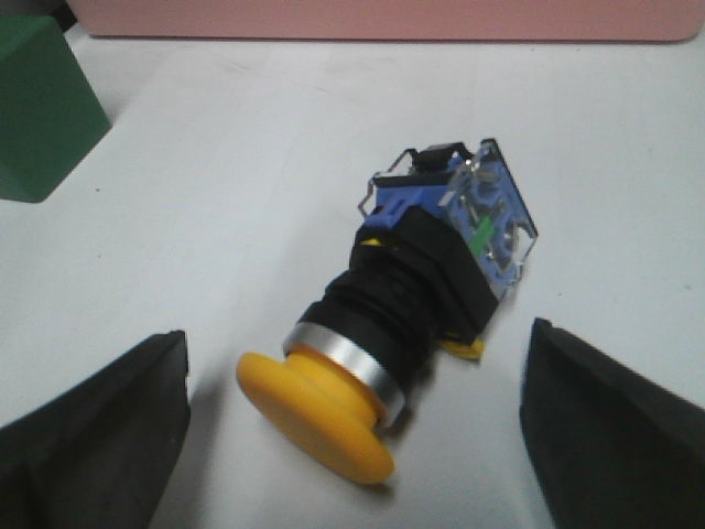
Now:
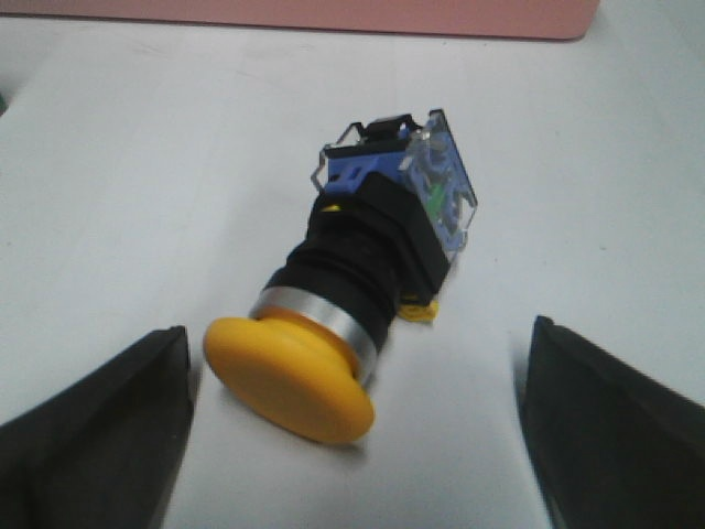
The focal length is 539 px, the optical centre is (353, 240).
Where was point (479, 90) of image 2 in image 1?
[565, 102]
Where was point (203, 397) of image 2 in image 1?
[248, 416]
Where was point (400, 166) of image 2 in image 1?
[440, 202]
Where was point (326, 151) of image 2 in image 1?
[375, 180]
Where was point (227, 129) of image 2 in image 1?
[299, 147]
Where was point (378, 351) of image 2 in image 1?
[407, 394]
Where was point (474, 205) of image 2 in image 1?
[533, 236]
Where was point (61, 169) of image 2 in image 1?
[150, 185]
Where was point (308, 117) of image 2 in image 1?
[379, 134]
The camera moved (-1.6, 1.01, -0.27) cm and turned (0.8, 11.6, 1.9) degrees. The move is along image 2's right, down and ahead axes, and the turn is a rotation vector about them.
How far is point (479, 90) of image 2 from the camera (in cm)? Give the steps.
In image 1: (565, 102)
Lens distortion: small
Corrected for the turn = (565, 102) rotated by (-0.8, -11.6, -1.9) degrees = (442, 113)
Parallax in x = 442 - 479 = -37 px
Pixels from centre = 442 - 353 = 89 px
Depth = (focal length * move right - pixels from centre * move ahead) / parallax = (539 * (-1.6) - 89 * (-0.27)) / (-37) = (-862.4 - (-24.03)) / (-37) = -838.37 / (-37) = 22.7 cm
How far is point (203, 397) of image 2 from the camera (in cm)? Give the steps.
In image 1: (248, 416)
Lens distortion: small
Corrected for the turn = (248, 416) rotated by (-0.8, -11.6, -1.9) degrees = (134, 441)
Parallax in x = 134 - 203 = -69 px
Pixels from centre = 134 - 353 = -219 px
Depth = (focal length * move right - pixels from centre * move ahead) / parallax = (539 * (-1.6) - (-219) * (-0.27)) / (-69) = (-862.4 - 59.13) / (-69) = -921.53 / (-69) = 13.4 cm
